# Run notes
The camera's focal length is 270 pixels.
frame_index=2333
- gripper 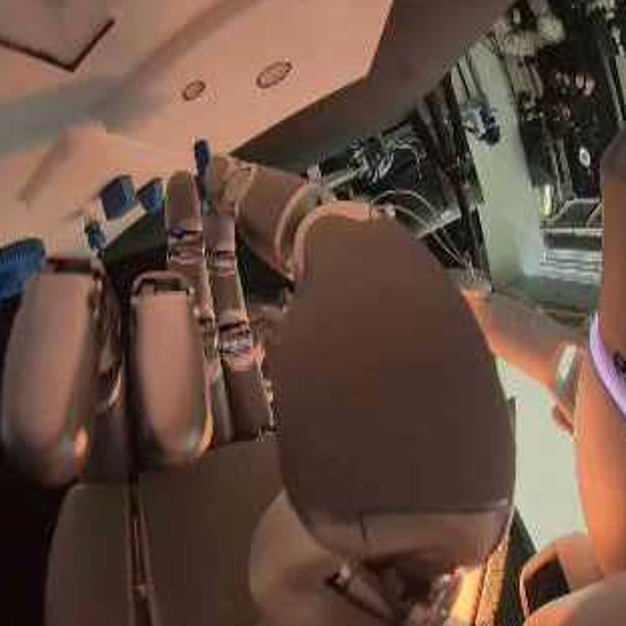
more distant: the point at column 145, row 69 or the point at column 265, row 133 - the point at column 265, row 133
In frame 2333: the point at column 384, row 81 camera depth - 254 millimeters
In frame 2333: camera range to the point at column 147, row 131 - 112 millimeters
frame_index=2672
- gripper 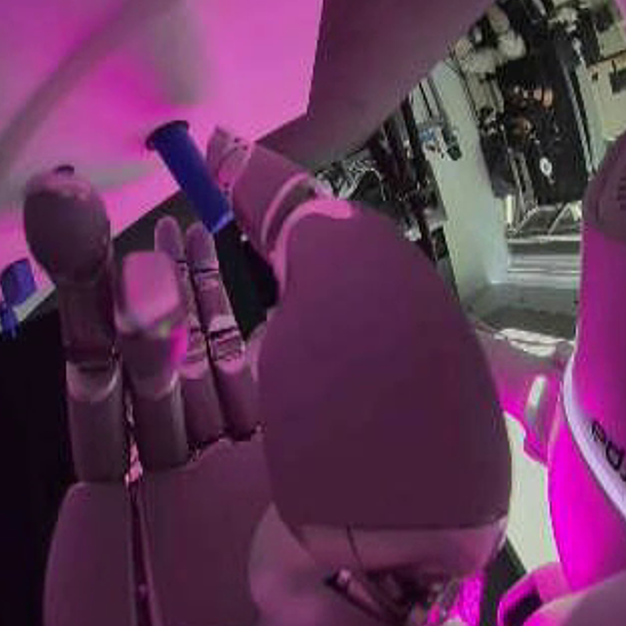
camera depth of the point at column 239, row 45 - 80 millimeters
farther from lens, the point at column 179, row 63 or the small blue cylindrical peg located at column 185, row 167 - the small blue cylindrical peg located at column 185, row 167
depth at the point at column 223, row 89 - 100 millimeters
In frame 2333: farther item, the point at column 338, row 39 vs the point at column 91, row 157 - the point at column 338, row 39
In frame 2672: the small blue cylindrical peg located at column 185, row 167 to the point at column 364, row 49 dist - 131 millimeters
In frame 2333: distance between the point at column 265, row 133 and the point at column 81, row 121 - 193 millimeters
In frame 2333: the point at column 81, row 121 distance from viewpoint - 75 millimeters
